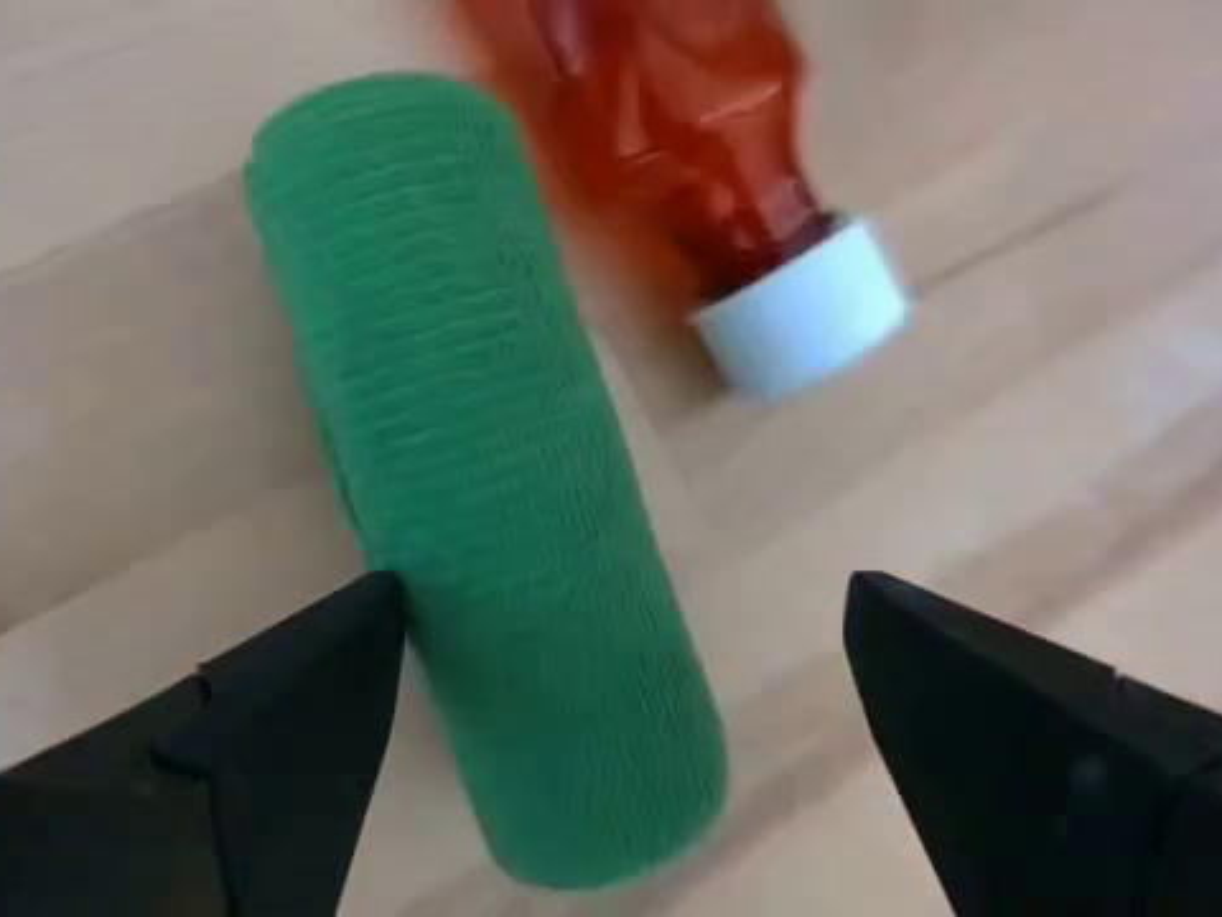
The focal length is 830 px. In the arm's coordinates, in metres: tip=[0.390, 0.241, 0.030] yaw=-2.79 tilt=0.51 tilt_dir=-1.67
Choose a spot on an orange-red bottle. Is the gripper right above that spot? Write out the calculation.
Orange-red bottle: pixel (703, 141)
Spot straight below the gripper: (621, 603)
Gap right in the image ≈ 0.013 m
Gap up in the image ≈ 0.065 m
Image right, in the arm's axes = (cos(yaw), sin(yaw)) = (cos(-2.79), sin(-2.79)) = (-0.939, -0.344)
Image up, in the arm's axes = (-sin(yaw), cos(yaw)) = (0.344, -0.939)
Move = gap right × image right + gap up × image up = 0.013 × (-0.939, -0.344) + 0.065 × (0.344, -0.939) = (0.010, -0.066) m
Goal = tip + move = (0.390, 0.241) + (0.010, -0.066) = (0.400, 0.175) m
Distance to move = √(0.010² + (-0.066)²) = 0.067 m
Lined up (within 0.02 m)? 0.067 ≥ 0.02, so no
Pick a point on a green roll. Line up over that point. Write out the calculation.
Green roll: pixel (484, 485)
Spot straight below the gripper: (621, 603)
Gap right in the image ≈ -0.019 m
Gap up in the image ≈ 0.015 m
Image right, in the arm's axes = (cos(yaw), sin(yaw)) = (cos(-2.79), sin(-2.79)) = (-0.939, -0.344)
Image up, in the arm's axes = (-sin(yaw), cos(yaw)) = (0.344, -0.939)
Move = gap right × image right + gap up × image up = -0.019 × (-0.939, -0.344) + 0.015 × (0.344, -0.939) = (0.023, -0.008) m
Goal = tip + move = (0.390, 0.241) + (0.023, -0.008) = (0.413, 0.233) m
Distance to move = √(0.023² + (-0.008)²) = 0.024 m
Lined up before the move (within 0.02 m)? 0.024 ≥ 0.02, so no
